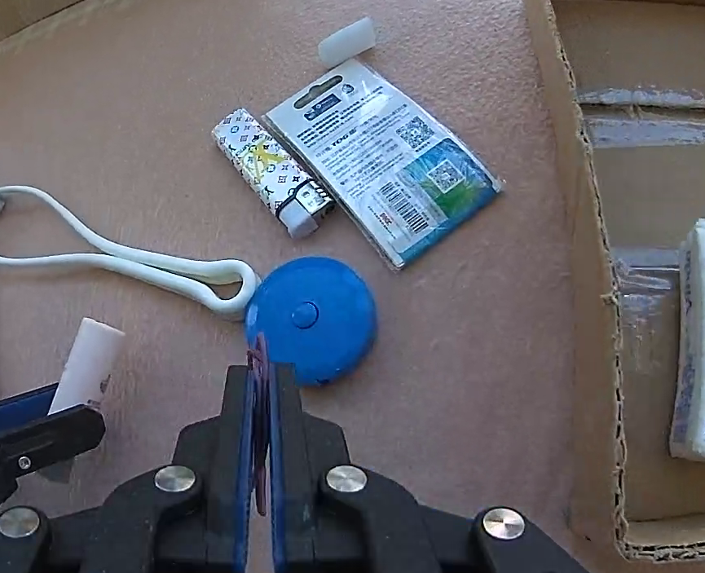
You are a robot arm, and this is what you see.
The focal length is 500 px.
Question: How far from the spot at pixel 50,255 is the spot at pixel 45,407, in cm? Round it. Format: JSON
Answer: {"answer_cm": 11}

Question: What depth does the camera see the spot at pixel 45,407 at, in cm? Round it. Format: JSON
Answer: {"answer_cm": 18}

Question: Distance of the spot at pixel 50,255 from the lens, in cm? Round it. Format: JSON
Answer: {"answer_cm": 25}

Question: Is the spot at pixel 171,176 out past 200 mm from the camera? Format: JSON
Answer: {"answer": true}

